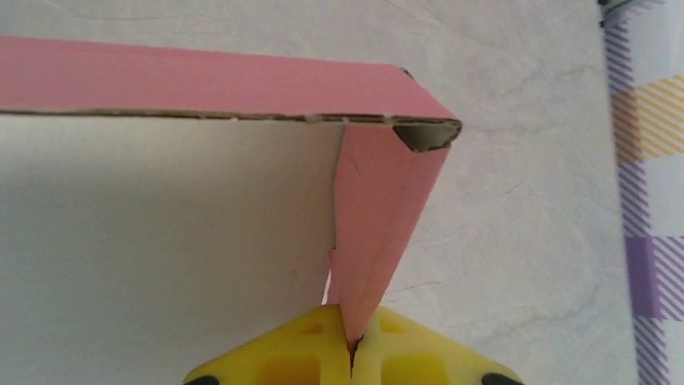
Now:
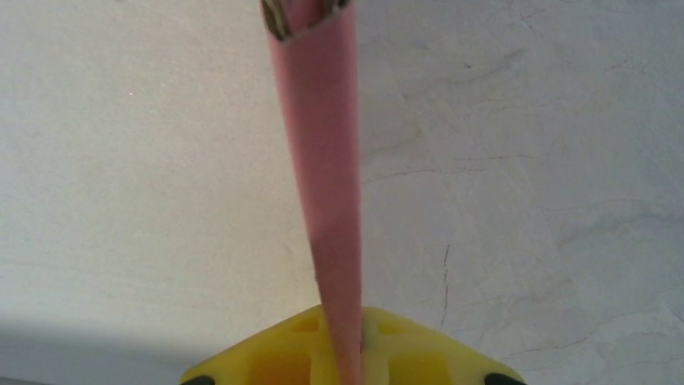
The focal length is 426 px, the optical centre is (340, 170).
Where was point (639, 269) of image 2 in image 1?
[530, 367]
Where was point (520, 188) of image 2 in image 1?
[429, 312]
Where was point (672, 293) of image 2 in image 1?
[558, 383]
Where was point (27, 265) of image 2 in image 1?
out of view
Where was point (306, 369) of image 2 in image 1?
on the gripper
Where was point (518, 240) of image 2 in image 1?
hidden
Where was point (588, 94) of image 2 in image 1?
[485, 220]
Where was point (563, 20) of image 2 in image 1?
[463, 157]
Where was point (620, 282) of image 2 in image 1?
hidden
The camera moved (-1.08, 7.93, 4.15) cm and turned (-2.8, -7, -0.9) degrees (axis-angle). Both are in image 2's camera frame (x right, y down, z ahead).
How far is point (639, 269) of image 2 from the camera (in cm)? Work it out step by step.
Match in image 1: (530, 367)
Lens distortion: small
With the camera's turn undone = (530, 367) rotated by (2.8, 7, 0.9) degrees = (588, 357)
Parallax in y = 357 - 269 = 88 px
Pixels from centre = 357 - 170 = 187 px
Depth = (focal length * move down - pixels from centre * move ahead) / parallax = (426 * 7.93 - 187 * 4.15) / 88 = (3378.18 - 776.05) / 88 = 2602.13 / 88 = 29.6 cm
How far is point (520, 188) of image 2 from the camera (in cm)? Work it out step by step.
Match in image 1: (429, 312)
Lens distortion: small
With the camera's turn undone = (429, 312) rotated by (2.8, 7, 0.9) degrees = (481, 295)
Parallax in y = 295 - 188 = 107 px
Pixels from centre = 295 - 170 = 125 px
Depth = (focal length * move down - pixels from centre * move ahead) / parallax = (426 * 7.93 - 125 * 4.15) / 107 = (3378.18 - 518.75) / 107 = 2859.43 / 107 = 26.7 cm
